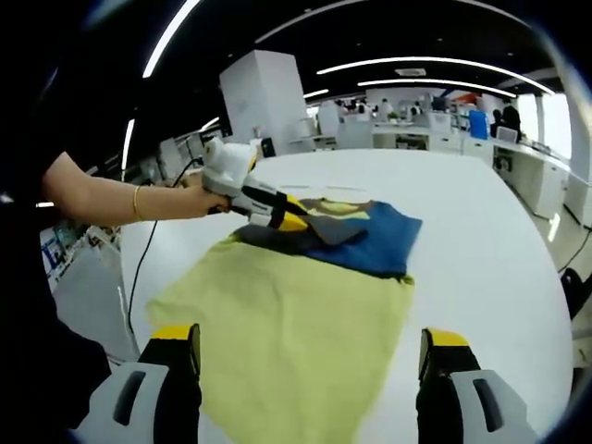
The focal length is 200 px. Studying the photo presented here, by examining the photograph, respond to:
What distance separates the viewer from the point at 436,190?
40.5cm

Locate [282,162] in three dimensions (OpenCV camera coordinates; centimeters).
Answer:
(-13.8, -44.5, 108.4)

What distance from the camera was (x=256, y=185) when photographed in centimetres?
32.4

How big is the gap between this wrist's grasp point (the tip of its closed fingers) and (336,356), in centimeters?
6.4

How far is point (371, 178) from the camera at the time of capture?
0.547 meters

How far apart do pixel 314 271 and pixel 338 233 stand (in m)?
0.087

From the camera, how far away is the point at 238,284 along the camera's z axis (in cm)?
27.2

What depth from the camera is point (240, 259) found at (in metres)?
0.324

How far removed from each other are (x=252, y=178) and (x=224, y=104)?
3577 millimetres

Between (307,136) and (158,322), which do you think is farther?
(307,136)

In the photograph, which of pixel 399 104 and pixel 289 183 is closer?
pixel 289 183

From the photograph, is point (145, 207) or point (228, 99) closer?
point (145, 207)

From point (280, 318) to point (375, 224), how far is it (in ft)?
0.721

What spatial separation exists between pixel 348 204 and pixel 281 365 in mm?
340

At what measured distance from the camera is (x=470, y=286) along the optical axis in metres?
0.172

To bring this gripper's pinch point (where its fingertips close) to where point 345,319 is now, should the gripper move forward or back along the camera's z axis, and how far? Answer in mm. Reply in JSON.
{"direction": "forward", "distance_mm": 63}

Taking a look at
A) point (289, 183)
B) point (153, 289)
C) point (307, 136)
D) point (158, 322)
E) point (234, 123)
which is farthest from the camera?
point (234, 123)

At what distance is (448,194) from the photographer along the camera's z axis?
14.64 inches

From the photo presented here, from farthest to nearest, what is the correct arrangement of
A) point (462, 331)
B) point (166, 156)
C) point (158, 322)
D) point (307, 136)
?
point (166, 156) → point (307, 136) → point (158, 322) → point (462, 331)

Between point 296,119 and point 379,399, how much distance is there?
11.382 feet

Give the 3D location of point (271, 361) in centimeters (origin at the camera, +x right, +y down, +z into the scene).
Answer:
(-3.4, 12.1, 16.4)

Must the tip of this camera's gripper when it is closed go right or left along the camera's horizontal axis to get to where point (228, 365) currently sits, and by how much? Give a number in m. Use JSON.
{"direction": "left", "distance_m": 0.092}

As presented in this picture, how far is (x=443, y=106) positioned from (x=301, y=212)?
616.6 centimetres

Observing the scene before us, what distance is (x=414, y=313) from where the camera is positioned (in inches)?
6.82

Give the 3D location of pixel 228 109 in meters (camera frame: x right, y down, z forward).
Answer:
(-1.350, -2.250, 2.696)

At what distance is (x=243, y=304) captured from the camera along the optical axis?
9.29 inches

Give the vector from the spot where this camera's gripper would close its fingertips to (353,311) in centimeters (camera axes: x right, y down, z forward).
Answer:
(4.0, 2.3, 6.9)
